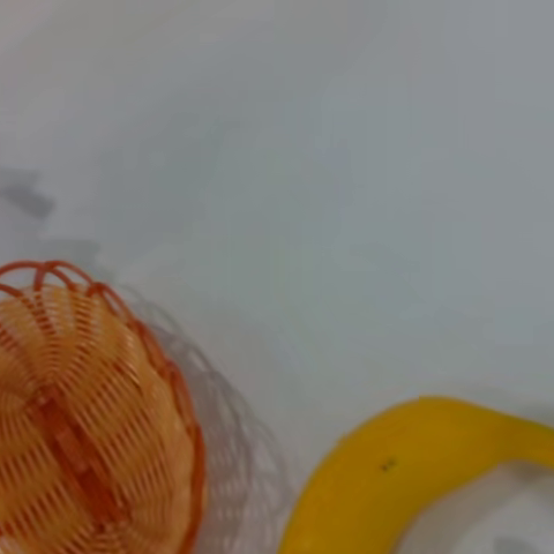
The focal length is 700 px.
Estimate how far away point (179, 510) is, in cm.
28.3
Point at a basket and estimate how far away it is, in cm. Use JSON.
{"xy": [54, 438], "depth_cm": 33.0}
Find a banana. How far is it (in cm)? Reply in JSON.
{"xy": [424, 447], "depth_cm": 25.3}
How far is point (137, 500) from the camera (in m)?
0.300
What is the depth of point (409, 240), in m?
0.332
